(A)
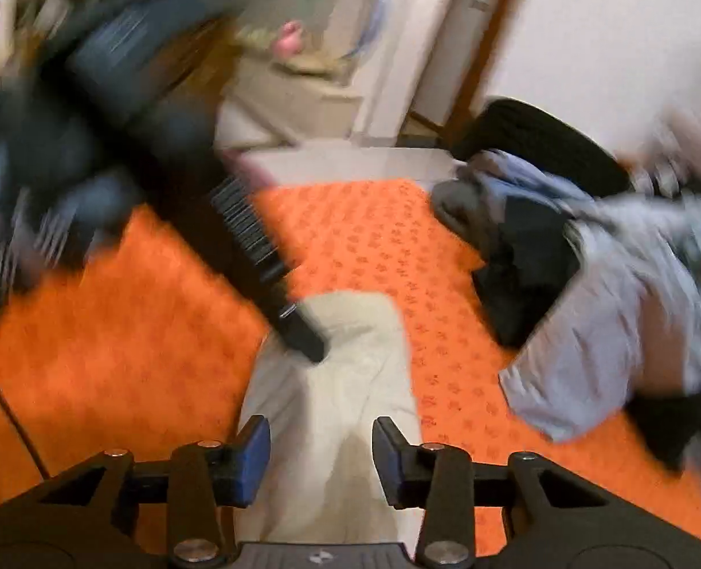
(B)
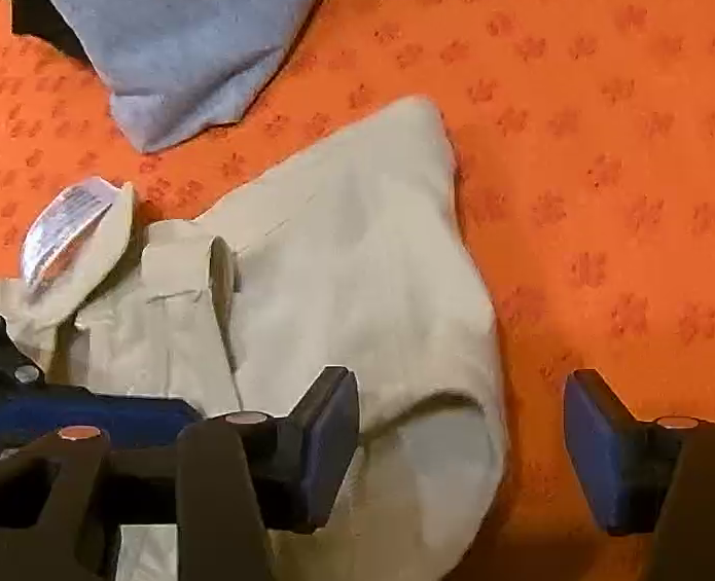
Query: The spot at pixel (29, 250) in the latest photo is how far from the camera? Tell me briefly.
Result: Depth: 260mm.
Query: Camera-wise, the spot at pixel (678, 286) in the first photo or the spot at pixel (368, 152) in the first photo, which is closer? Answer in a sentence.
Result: The spot at pixel (678, 286) in the first photo is in front.
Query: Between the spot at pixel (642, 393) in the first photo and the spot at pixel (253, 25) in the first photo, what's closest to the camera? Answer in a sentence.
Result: The spot at pixel (642, 393) in the first photo is in front.
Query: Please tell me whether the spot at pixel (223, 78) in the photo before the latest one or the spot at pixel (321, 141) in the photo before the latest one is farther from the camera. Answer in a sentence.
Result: The farther one is the spot at pixel (321, 141) in the photo before the latest one.
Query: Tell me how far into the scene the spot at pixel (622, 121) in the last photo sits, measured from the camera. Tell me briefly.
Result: Roughly 201mm from the viewpoint.
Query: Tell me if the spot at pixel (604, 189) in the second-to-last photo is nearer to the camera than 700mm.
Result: yes
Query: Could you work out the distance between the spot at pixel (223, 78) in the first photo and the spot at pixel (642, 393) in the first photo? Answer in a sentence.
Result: I'd say 841mm.
